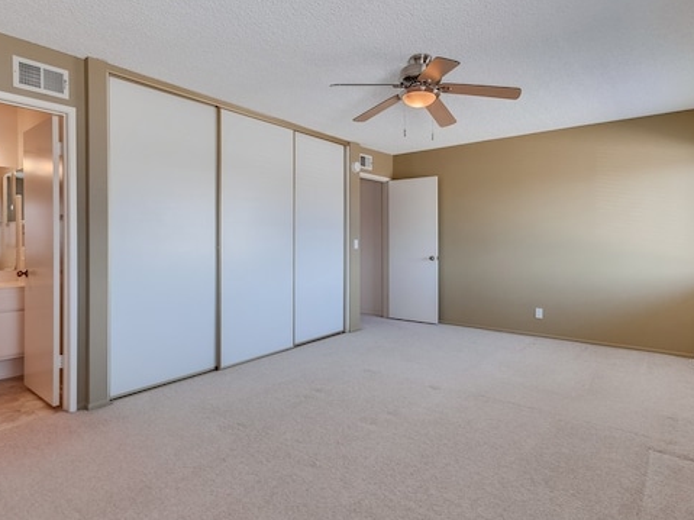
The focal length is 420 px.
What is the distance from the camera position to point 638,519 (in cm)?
190

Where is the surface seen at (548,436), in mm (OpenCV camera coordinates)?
(1259, 1099, 2672)

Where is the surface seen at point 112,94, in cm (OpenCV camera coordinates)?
(-176, -125, 316)

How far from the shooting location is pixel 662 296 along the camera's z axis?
444 centimetres

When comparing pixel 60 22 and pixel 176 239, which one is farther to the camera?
pixel 176 239

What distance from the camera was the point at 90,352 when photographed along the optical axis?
10.2ft

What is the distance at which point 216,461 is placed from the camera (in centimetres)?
241

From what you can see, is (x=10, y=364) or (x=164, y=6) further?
(x=10, y=364)

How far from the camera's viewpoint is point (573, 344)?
491cm

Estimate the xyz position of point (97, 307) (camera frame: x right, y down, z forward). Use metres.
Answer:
(-1.81, 0.34, 3.12)

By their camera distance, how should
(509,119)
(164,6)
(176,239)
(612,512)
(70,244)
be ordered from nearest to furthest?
(612,512), (164,6), (70,244), (176,239), (509,119)

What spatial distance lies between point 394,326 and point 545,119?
10.4ft

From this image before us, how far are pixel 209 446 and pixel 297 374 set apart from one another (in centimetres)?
138

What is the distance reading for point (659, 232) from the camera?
441cm

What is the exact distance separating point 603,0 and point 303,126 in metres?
3.18

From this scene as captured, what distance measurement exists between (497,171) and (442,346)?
7.91ft

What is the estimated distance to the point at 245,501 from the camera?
2054 mm

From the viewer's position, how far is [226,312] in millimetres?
4070

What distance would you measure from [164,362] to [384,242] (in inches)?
150

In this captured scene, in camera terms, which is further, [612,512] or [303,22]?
[303,22]

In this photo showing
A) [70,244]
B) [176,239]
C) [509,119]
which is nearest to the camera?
[70,244]

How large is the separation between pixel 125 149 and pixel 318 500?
280 centimetres

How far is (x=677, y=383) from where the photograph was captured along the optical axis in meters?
3.60
